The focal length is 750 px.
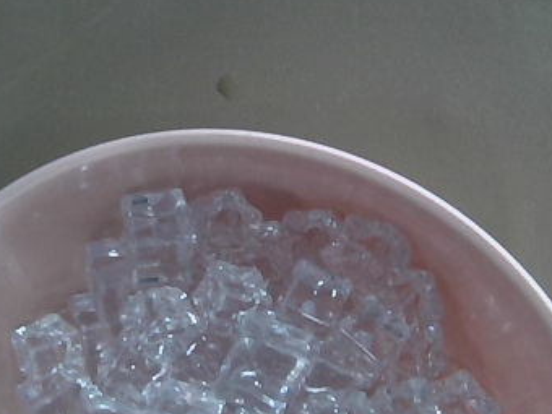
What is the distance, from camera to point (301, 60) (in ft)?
0.901

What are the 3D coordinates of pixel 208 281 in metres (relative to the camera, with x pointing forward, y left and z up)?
(0.240, 0.022, -0.024)

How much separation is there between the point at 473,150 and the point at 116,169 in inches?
5.26

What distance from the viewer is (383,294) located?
234 millimetres

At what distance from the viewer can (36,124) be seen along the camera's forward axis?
288 mm

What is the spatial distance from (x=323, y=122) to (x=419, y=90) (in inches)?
1.40

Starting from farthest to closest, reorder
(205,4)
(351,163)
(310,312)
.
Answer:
(205,4) > (310,312) > (351,163)

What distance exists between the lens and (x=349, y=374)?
9.28 inches

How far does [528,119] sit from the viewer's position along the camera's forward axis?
0.878ft

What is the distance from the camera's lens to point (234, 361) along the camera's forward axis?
0.239 m

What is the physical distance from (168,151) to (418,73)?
0.117 m

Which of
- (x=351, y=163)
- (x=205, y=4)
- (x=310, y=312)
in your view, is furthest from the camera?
(x=205, y=4)

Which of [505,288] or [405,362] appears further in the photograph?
[405,362]

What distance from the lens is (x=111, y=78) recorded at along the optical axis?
0.283 meters

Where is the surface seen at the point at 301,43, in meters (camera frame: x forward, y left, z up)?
(0.274, -0.009, 0.059)

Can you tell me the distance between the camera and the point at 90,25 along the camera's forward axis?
11.12 inches

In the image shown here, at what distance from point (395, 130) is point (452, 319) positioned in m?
0.074

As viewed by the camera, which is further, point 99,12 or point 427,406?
point 99,12

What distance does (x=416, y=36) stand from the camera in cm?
27.0

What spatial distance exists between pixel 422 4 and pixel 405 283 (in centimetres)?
10.2

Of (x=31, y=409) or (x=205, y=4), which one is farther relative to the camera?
(x=205, y=4)

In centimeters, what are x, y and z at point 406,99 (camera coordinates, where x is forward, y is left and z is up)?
(27.2, -4.6, 3.8)

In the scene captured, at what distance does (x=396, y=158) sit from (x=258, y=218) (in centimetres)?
6.4
